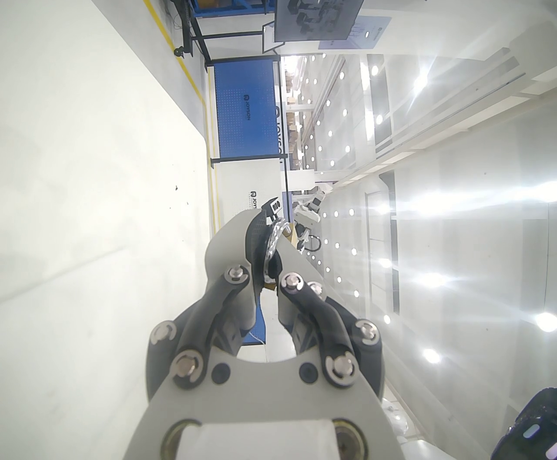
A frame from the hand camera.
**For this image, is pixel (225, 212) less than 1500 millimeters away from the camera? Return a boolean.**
false

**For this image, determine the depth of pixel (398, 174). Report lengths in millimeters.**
approx. 3907 millimeters

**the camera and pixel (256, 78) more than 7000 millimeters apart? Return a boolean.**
false

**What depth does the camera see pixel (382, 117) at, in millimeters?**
approx. 4160 millimeters

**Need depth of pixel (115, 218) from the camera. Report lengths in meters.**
approx. 0.277 meters

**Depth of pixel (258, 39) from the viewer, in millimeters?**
approx. 2791 millimeters

